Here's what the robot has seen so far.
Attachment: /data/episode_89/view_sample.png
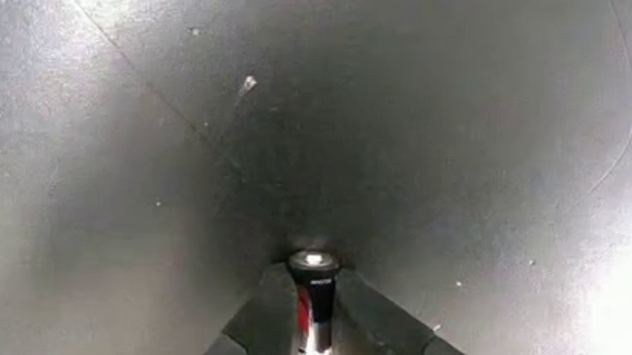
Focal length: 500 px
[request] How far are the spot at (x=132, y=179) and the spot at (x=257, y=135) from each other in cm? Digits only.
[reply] 2.6
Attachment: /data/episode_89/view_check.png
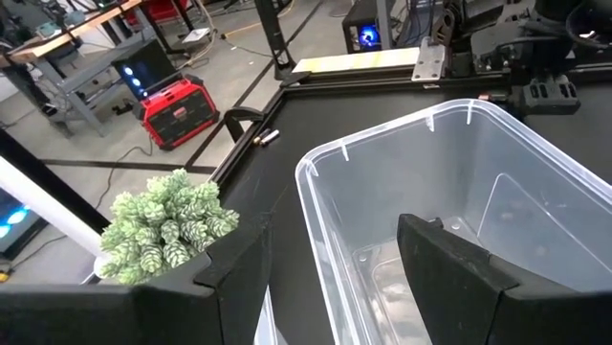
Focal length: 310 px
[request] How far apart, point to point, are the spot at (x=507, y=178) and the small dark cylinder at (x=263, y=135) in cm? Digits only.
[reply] 45.0
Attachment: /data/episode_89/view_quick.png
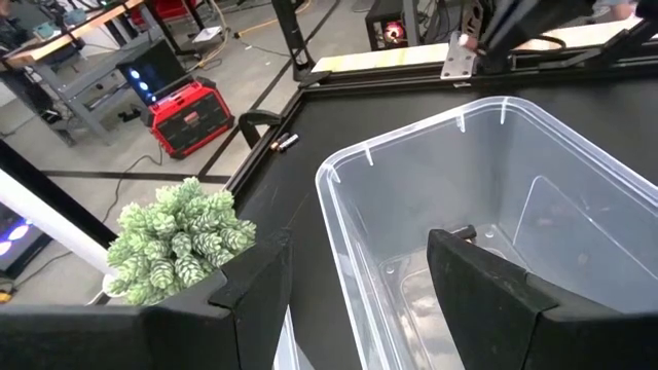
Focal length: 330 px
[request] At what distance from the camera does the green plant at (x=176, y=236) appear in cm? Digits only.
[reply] 32.8
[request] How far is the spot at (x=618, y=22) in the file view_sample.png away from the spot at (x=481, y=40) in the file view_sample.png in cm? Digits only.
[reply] 2.2
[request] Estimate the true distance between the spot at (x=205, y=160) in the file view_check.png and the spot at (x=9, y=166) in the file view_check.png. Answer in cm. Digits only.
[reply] 103.8
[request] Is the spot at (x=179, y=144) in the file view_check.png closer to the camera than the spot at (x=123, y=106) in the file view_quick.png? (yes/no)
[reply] yes
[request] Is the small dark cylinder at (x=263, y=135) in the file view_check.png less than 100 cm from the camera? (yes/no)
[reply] yes
